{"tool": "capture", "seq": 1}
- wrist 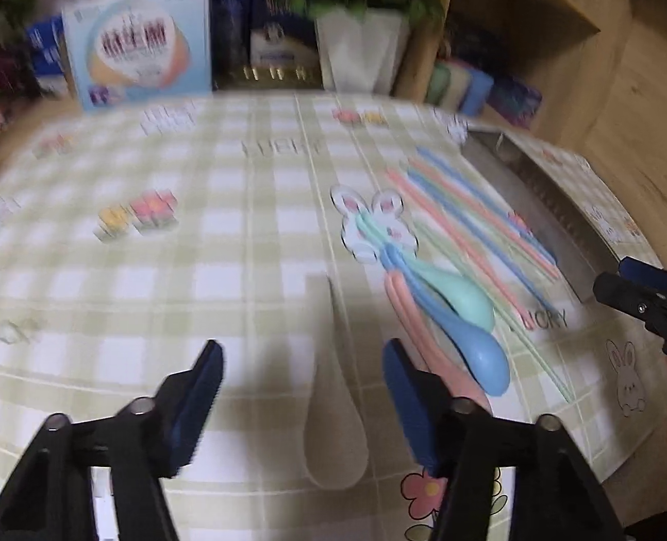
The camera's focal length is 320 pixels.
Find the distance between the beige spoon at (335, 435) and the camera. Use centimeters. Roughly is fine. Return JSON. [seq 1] {"value_cm": 16}
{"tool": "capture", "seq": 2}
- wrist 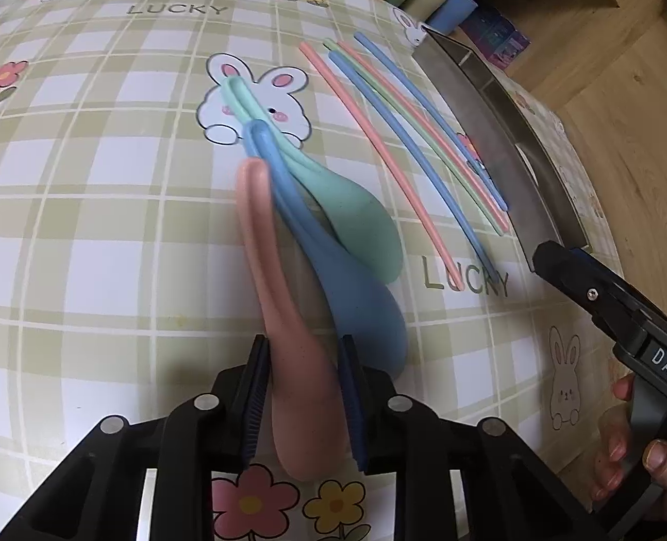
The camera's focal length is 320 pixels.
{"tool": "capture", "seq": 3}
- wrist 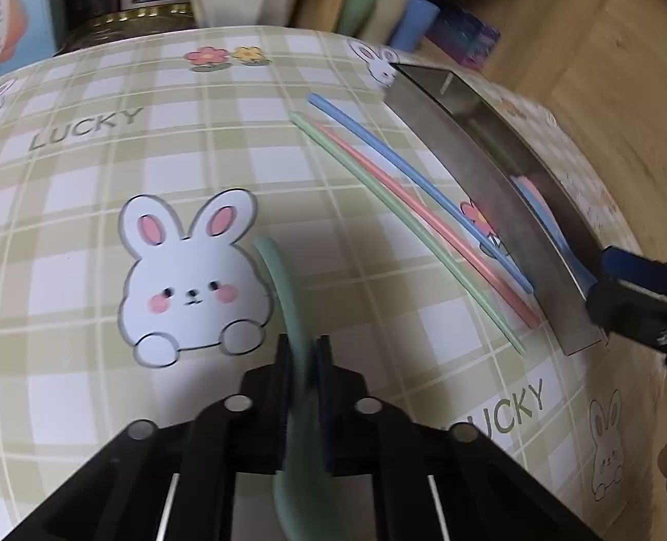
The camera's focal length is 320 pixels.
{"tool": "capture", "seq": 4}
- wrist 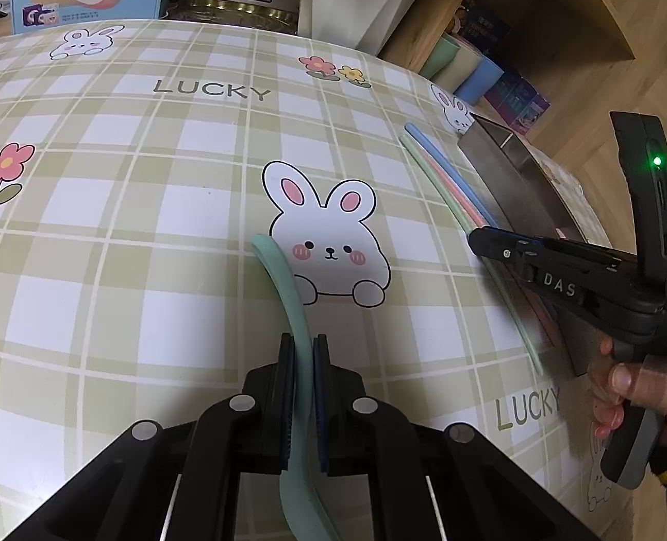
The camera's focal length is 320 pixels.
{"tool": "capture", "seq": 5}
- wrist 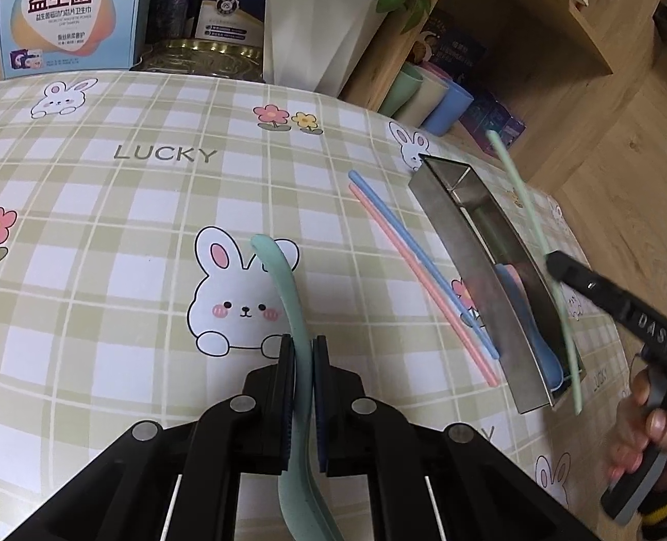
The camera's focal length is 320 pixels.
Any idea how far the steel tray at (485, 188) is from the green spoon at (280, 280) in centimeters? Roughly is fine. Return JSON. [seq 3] {"value_cm": 17}
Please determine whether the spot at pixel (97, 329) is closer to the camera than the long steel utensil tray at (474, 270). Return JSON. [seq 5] {"value": true}
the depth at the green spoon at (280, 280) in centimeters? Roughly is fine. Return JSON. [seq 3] {"value_cm": 14}
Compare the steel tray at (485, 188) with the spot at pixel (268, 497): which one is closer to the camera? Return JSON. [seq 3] {"value": "spot at pixel (268, 497)"}
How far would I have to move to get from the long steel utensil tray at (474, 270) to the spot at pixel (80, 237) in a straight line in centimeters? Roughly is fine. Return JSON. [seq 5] {"value_cm": 32}
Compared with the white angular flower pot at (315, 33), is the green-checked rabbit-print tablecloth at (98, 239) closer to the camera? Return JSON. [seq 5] {"value": true}
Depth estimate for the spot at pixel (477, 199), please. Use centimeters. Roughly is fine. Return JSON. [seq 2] {"value_cm": 23}
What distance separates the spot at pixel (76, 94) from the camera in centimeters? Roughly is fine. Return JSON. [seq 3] {"value_cm": 17}
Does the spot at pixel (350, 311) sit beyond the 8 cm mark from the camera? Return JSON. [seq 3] {"value": true}
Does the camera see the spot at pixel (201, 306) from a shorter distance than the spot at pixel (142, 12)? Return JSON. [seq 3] {"value": true}
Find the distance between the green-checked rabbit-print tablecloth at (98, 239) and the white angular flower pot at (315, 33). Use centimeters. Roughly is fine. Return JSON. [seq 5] {"value_cm": 33}
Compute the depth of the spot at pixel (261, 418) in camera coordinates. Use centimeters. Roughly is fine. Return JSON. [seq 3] {"value_cm": 7}
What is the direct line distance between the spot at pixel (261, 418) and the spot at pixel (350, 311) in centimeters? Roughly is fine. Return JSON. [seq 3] {"value_cm": 8}
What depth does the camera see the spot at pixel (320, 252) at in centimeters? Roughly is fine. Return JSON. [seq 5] {"value_cm": 24}
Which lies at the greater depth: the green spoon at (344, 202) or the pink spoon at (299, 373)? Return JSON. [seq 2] {"value": "green spoon"}
